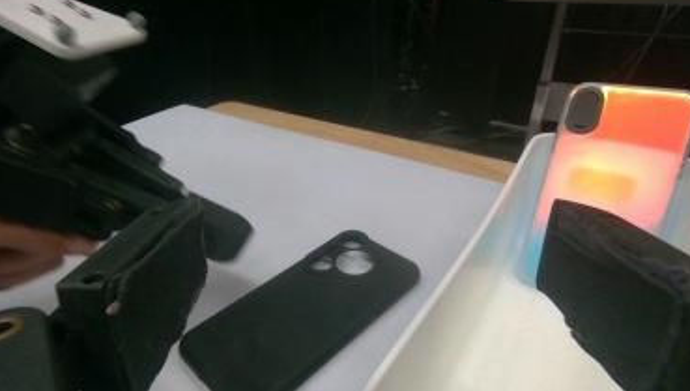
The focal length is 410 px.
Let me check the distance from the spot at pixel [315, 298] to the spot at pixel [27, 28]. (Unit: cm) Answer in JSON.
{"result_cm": 21.2}
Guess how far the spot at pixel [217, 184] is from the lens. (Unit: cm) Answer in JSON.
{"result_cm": 43.8}
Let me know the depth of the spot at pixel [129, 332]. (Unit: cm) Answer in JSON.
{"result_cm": 6.3}
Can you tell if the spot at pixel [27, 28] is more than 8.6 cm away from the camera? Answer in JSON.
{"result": true}
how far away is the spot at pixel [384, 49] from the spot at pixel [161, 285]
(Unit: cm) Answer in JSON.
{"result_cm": 156.9}
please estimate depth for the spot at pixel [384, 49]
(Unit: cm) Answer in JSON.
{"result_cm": 152.7}
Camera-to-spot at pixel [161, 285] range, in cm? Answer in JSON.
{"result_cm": 7.2}
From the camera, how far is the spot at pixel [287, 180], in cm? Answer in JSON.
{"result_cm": 44.3}
